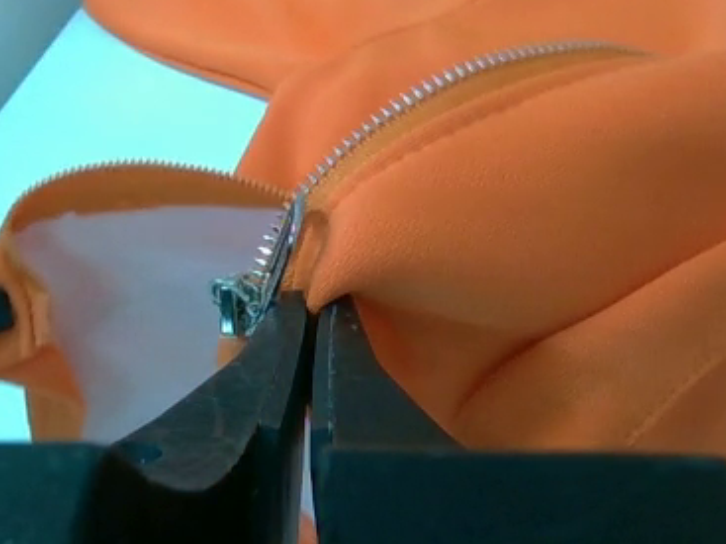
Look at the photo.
Please verify whether the lens is less than 0.3 meters from the surface at (74, 60). Yes or no?
=> no
the depth at the surface at (461, 10)? [m] Leave out the unit.
=> 0.428
Could you check if the surface at (487, 364) is closer to the camera than 0.2 meters? Yes or no?
=> yes
Find the depth of the surface at (359, 279). [m] Leave out the unit.
=> 0.133
What's the depth to the surface at (147, 256)? [m] Leave out the unit.
=> 0.254
Is the surface at (580, 38) less than 0.17 meters from the camera? Yes or no?
=> no
From the camera's point of view, is the surface at (509, 509) more than 0.045 meters away? Yes or no?
=> no
How far is the surface at (509, 509) from the surface at (580, 38)? [m] Leave out the unit.
=> 0.386
